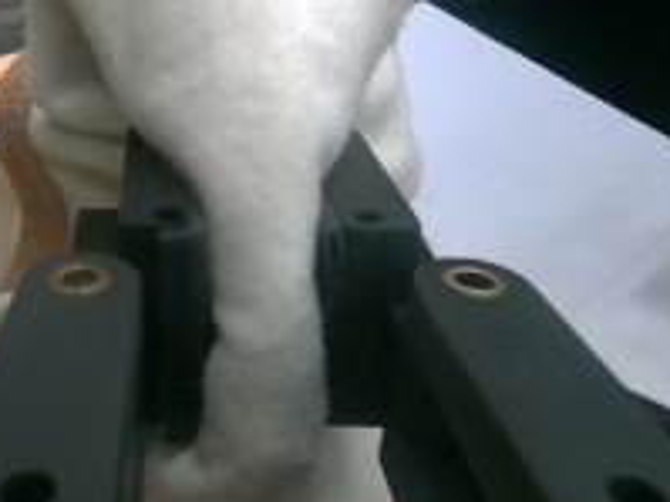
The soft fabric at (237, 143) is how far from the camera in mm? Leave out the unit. 91
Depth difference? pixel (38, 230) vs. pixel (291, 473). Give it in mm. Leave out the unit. 43
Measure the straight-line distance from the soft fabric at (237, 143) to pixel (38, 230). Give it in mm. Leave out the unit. 60
